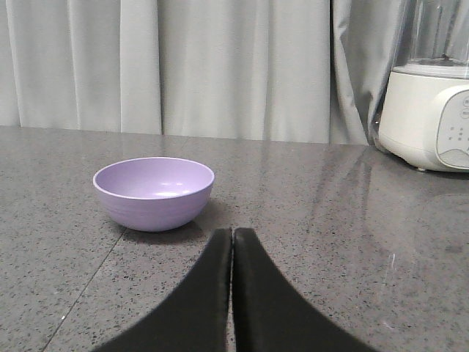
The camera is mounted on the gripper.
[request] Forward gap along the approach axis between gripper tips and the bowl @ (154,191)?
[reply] Roughly 32 centimeters.
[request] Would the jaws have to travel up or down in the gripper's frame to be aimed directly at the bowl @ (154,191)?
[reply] The gripper should go down.
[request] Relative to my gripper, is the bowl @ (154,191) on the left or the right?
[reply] Left, no doubt.
